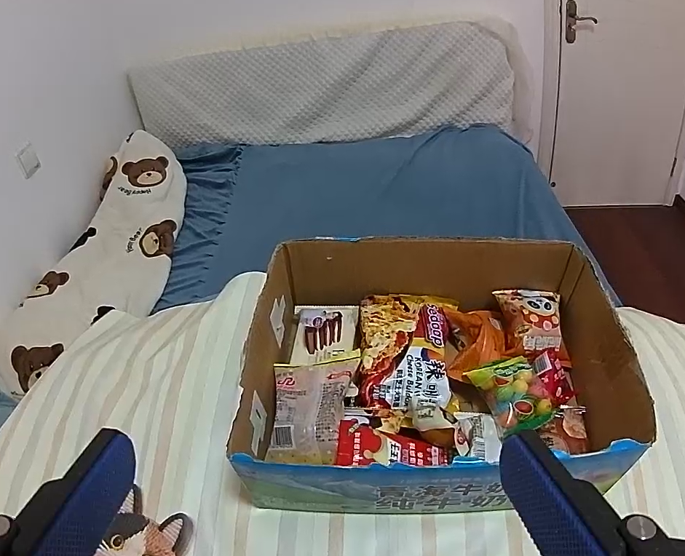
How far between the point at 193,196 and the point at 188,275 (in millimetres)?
417

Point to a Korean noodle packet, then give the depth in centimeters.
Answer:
(419, 376), 40.5 centimeters

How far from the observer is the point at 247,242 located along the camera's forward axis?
124.2 cm

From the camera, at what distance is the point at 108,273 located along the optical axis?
1.101 meters

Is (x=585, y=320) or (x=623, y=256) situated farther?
(x=623, y=256)

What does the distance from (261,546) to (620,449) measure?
0.977ft

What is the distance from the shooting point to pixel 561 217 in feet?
3.801

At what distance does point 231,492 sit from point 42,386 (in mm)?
291

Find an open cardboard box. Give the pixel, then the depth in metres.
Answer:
(614, 329), 0.356 metres

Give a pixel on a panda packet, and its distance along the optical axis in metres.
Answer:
[533, 314], 0.434 metres

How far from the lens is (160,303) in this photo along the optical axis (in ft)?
3.617

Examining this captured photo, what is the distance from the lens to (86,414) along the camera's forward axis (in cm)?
41.3

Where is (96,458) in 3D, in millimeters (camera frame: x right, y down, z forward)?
(-56, 41, 85)

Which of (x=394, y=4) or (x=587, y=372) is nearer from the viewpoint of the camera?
(x=587, y=372)

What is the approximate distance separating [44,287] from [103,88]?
0.827m

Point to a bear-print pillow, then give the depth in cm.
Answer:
[107,256], 114.3 cm

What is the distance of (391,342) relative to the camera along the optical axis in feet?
1.422

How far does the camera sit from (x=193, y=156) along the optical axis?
164.0 centimetres

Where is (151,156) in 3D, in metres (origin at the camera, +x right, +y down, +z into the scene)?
(-0.656, -0.432, 1.410)

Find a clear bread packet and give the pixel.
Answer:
(314, 399)

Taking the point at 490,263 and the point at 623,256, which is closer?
the point at 490,263

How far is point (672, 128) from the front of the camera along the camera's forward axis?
165.4 centimetres
